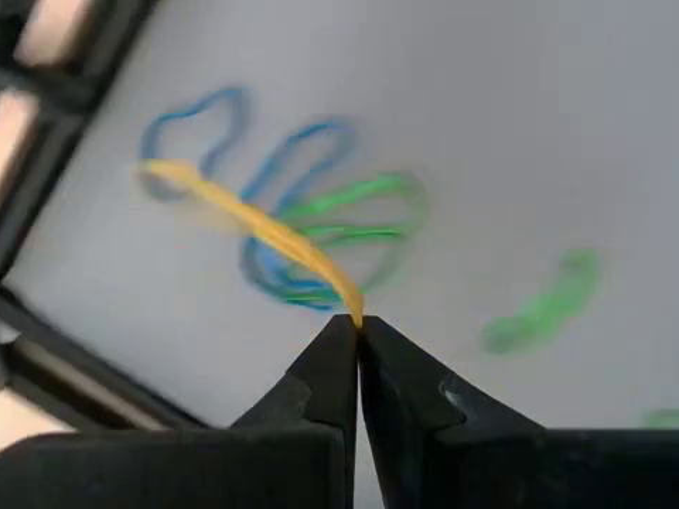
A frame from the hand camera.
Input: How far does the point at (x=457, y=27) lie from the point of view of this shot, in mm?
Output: 209 mm
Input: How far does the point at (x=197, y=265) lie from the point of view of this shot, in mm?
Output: 273 mm
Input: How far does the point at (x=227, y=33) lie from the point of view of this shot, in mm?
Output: 215 mm
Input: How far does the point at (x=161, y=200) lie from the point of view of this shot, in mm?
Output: 256 mm
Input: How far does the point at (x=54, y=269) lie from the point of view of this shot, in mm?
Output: 281 mm
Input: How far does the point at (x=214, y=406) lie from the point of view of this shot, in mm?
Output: 324 mm
